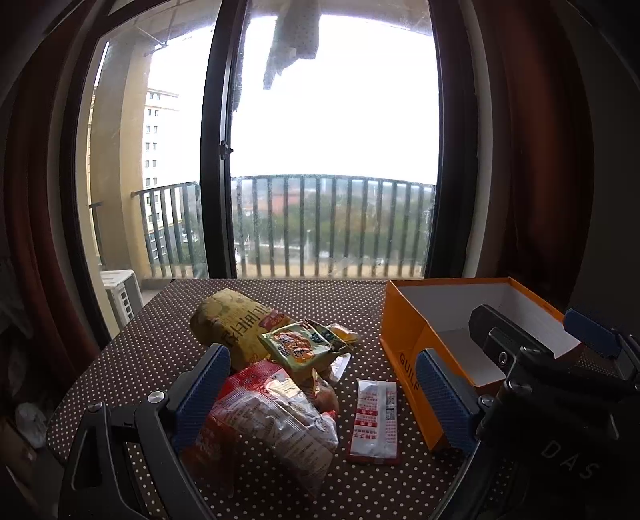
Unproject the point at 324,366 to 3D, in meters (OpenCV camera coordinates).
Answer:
(0.002, 0.112, 0.300)

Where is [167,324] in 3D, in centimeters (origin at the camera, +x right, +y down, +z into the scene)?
(-34.5, 10.2, 46.3)

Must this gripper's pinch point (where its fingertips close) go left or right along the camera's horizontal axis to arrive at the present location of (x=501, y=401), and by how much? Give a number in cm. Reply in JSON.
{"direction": "right", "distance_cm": 5.1}

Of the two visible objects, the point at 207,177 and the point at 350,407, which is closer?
the point at 350,407

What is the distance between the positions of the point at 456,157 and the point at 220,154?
776mm

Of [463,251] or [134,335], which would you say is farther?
[463,251]

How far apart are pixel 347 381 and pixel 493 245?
0.641m

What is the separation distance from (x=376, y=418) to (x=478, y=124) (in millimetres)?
847

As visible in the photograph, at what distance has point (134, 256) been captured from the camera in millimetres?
1997

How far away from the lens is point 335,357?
31.0 centimetres

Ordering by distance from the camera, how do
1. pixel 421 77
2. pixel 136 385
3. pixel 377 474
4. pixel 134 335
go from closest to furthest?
pixel 377 474 → pixel 136 385 → pixel 134 335 → pixel 421 77

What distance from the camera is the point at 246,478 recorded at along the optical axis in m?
0.200

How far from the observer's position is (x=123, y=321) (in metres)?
1.260

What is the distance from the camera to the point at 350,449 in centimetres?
24.4

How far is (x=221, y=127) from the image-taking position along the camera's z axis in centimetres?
62.0

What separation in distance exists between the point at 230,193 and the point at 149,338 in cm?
54.8

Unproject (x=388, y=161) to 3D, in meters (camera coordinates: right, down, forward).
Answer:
(0.226, -0.406, 0.762)

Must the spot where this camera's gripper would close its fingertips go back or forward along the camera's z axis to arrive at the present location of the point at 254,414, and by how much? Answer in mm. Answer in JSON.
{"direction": "forward", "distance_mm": 65}

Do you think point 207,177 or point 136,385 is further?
point 207,177

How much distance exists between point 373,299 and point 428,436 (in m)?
0.402

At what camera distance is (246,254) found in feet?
2.927

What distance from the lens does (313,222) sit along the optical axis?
854mm

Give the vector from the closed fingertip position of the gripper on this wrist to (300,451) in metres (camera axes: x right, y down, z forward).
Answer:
(-0.019, 0.112, 0.042)

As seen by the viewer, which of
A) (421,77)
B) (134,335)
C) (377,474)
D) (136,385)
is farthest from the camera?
(421,77)

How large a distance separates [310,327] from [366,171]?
0.637 m

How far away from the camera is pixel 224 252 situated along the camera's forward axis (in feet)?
2.602

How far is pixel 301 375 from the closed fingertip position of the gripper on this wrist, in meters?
0.165
